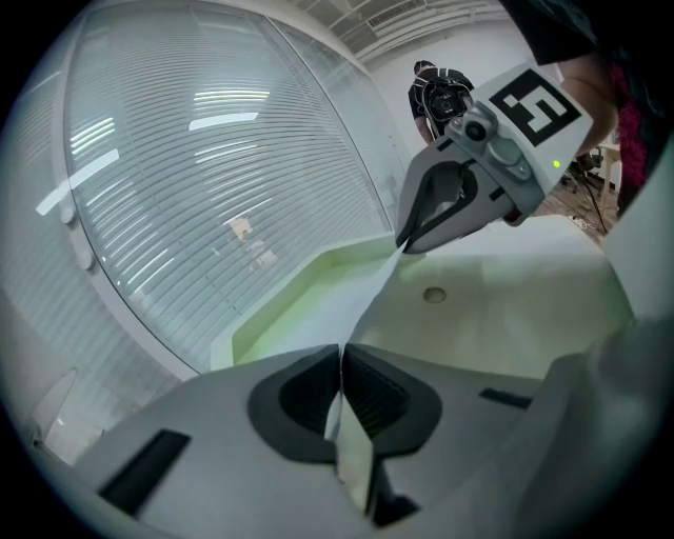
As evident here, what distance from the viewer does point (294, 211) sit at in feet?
1.43

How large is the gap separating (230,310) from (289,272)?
0.17 m

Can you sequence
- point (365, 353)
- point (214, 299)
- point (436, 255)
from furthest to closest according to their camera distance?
point (214, 299) > point (436, 255) > point (365, 353)

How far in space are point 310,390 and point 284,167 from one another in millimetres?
516

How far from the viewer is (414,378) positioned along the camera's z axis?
0.06 meters

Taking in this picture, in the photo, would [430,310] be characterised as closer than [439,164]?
No

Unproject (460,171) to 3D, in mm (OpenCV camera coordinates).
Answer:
(112, -90, 110)

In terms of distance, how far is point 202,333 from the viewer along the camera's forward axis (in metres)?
0.25

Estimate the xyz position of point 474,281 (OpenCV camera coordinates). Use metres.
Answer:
(0.166, 0.015, 0.159)

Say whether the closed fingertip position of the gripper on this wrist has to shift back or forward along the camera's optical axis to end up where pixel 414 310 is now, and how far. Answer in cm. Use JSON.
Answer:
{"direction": "forward", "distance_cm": 6.8}

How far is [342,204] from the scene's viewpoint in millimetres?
606

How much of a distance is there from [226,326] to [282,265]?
198mm

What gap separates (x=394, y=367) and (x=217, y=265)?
0.36 meters

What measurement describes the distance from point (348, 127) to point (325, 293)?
843 millimetres

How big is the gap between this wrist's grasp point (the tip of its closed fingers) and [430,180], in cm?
15.8

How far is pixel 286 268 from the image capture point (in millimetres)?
412

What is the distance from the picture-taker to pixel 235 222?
316mm

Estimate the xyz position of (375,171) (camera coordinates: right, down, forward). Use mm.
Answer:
(217, -571, 826)

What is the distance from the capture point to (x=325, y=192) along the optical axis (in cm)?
53.7

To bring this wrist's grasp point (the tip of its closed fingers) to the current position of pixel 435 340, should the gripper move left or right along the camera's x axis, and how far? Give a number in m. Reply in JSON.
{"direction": "right", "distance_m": 0.095}

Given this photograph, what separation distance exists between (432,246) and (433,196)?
0.199 feet

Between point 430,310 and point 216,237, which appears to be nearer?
point 430,310

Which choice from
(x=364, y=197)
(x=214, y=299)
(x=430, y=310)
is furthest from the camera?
(x=364, y=197)

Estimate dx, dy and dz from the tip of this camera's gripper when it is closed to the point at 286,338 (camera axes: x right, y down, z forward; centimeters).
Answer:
(-8.7, 5.4, 12.0)

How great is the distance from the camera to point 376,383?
6.9 centimetres

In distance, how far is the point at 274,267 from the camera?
1.263ft

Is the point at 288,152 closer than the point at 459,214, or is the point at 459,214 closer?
the point at 459,214
